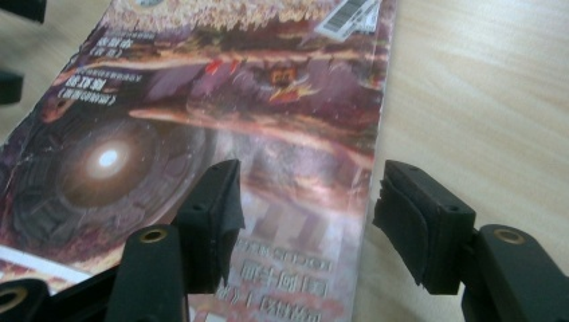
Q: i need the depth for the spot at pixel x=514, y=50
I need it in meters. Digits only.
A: 0.145
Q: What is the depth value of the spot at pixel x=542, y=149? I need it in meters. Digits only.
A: 0.120
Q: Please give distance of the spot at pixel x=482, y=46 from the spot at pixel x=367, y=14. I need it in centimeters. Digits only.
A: 6.1
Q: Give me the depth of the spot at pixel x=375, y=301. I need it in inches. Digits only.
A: 4.1
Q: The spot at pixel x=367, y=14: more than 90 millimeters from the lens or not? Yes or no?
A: yes
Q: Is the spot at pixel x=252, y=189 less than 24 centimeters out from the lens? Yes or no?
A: yes
